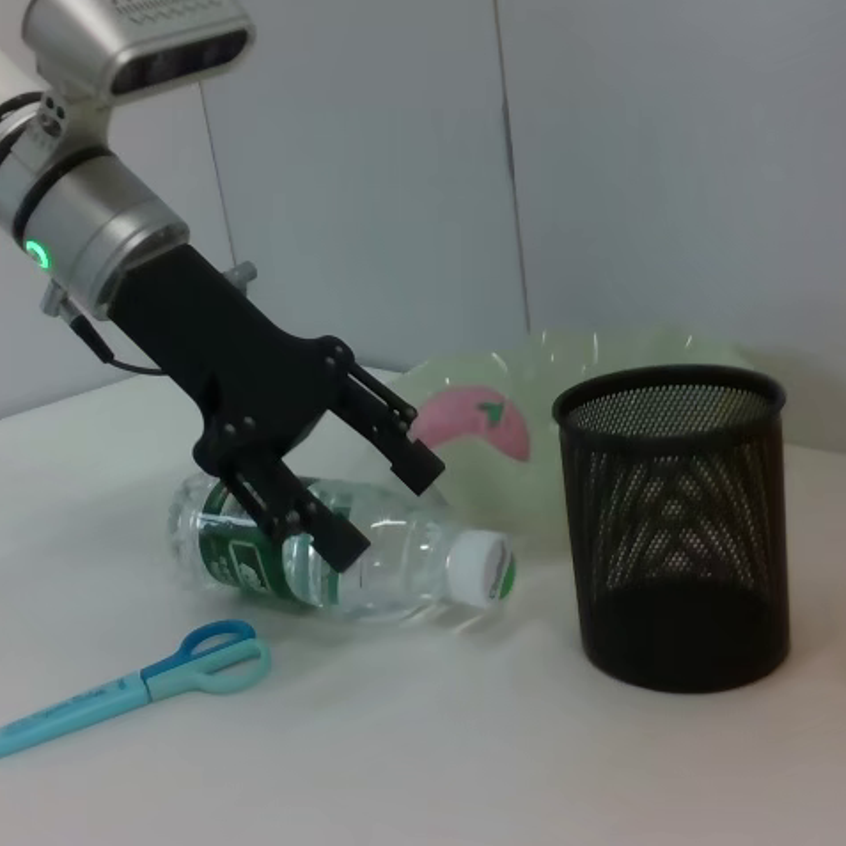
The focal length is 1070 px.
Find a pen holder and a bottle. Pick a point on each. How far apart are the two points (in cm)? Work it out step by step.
Pen holder: pixel (671, 447), depth: about 37.2 cm
Bottle: pixel (423, 561), depth: about 46.4 cm
Offset in the image plane: about 9.3 cm
Depth offset = 46.4 - 37.2 = 9.2 cm
Distance = sqrt(offset in the image plane^2 + depth offset^2) = sqrt(9.3^2 + 9.2^2) = 13.1 cm
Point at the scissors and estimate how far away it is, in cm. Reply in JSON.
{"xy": [197, 667], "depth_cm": 46.7}
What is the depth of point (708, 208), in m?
0.601
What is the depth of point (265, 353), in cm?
42.0
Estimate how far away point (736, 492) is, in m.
0.378
